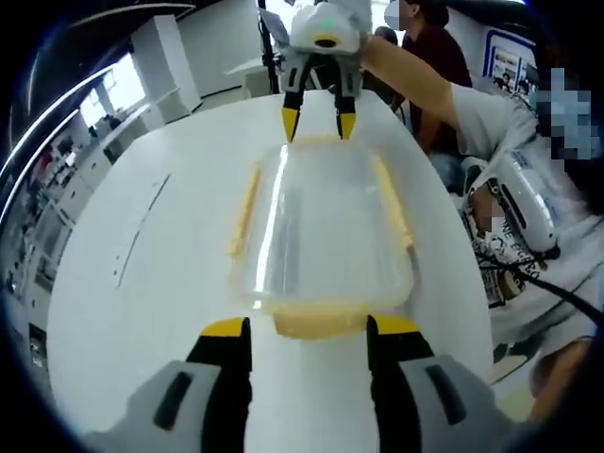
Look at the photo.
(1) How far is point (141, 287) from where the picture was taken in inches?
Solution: 8.8 inches
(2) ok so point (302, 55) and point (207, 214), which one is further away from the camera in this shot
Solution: Point (207, 214)
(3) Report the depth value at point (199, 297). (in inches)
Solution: 8.3 inches
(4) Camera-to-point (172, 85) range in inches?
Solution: 94.5 inches
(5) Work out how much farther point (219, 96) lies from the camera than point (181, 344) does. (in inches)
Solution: 124.6 inches
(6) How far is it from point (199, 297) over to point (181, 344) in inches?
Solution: 2.7 inches
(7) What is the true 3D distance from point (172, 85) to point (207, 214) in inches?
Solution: 162.9 inches
